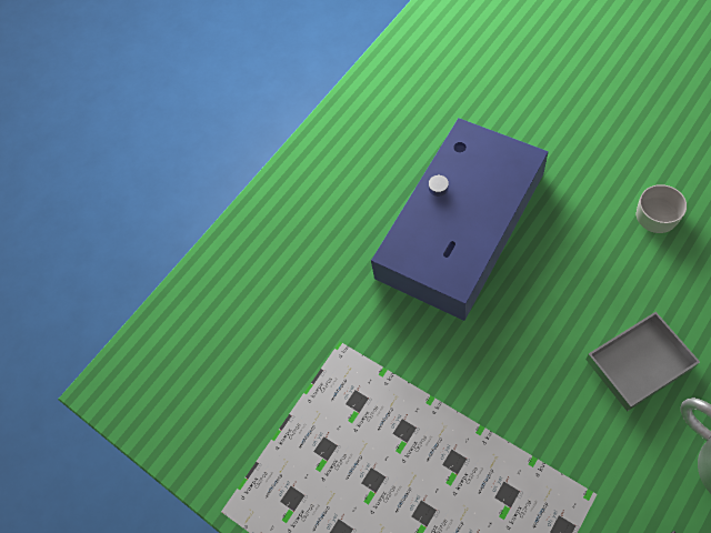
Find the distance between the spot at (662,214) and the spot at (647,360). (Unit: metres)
0.175 metres
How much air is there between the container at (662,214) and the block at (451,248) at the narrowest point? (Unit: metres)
0.109 metres
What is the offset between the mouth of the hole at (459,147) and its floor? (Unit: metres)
0.006 metres
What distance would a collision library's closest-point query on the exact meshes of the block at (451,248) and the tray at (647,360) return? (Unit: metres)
0.128 metres
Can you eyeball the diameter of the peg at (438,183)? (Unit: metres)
0.021 metres
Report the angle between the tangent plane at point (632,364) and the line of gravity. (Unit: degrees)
90°
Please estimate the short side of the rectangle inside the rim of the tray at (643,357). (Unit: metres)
0.061 metres
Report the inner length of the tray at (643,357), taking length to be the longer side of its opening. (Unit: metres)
0.081 metres
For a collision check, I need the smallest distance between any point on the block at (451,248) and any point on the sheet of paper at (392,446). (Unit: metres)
0.083 metres
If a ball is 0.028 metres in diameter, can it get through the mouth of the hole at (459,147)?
no
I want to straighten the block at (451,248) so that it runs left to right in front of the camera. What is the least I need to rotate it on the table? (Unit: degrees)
60°
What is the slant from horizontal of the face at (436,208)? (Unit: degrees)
0°
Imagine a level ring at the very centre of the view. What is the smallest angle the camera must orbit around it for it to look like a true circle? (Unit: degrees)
28°
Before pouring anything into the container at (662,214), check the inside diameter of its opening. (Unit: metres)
0.046 metres
